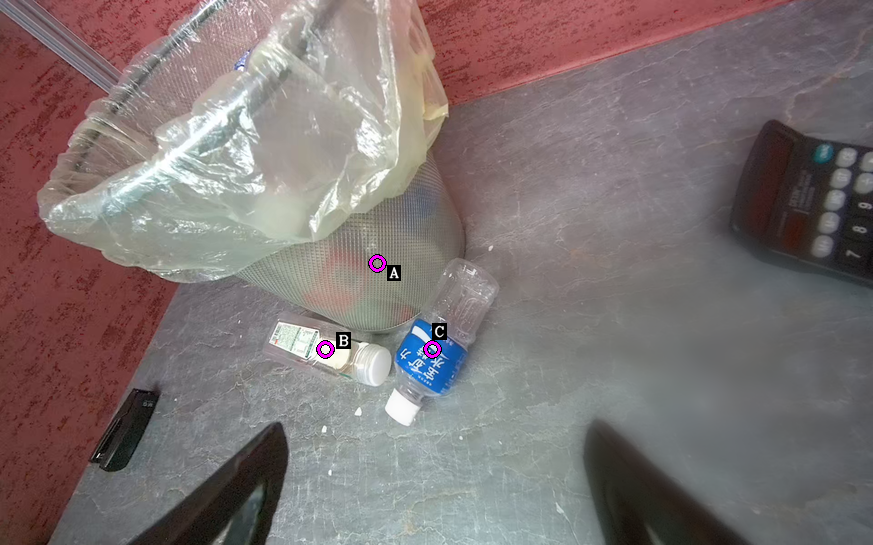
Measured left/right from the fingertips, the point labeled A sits 0.046 m left.
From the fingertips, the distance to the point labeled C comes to 0.195 m.
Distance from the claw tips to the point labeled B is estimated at 0.279 m.
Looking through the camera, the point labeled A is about 0.277 m away.
